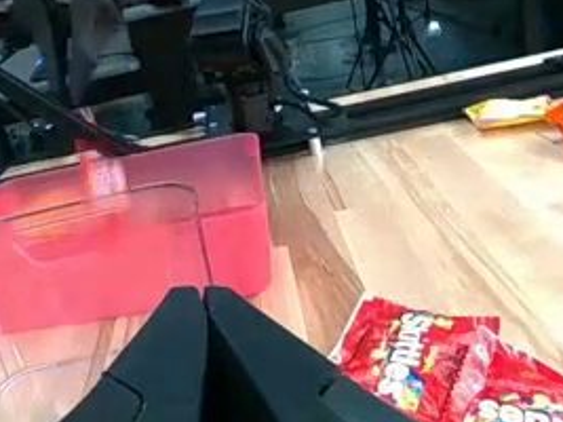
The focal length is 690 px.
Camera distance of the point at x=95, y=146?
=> Approx. 73.8 cm
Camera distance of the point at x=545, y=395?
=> Approx. 32.4 cm
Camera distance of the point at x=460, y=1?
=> Approx. 365.9 cm
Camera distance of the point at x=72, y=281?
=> Approx. 44.2 cm
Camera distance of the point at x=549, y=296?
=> Approx. 44.2 cm
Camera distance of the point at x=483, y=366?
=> Approx. 34.1 cm
